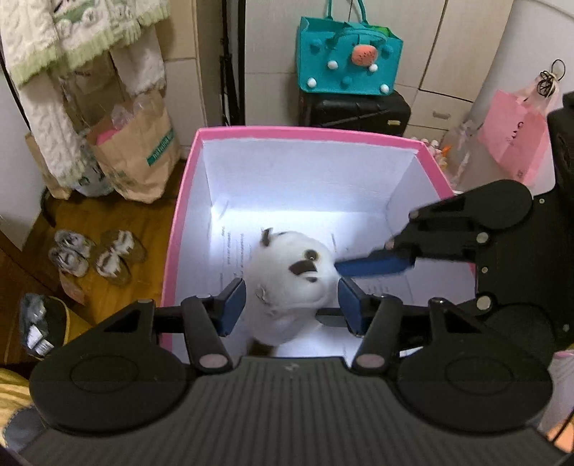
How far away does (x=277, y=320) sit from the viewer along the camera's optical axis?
0.536 ft

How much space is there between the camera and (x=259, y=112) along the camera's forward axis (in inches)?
36.40

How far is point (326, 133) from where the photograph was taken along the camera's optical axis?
0.681 ft

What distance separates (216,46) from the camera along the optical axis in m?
0.879

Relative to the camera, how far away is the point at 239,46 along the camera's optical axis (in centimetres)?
54.3

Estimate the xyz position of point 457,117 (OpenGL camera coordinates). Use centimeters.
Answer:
(78.0, 48.5, -99.6)

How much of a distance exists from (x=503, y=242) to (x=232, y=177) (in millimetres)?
216

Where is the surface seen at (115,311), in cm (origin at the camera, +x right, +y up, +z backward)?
(-63.9, -32.9, -79.1)

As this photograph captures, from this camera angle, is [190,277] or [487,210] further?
[190,277]

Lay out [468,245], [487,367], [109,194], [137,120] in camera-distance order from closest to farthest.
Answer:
[487,367] < [468,245] < [137,120] < [109,194]

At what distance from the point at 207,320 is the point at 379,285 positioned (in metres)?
0.200

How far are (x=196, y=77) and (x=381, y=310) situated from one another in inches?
41.43

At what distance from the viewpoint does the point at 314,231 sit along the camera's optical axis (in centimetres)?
27.4

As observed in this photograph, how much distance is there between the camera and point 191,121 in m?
1.029

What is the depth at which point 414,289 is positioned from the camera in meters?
0.234

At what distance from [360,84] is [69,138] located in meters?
0.811

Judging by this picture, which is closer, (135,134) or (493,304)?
(493,304)
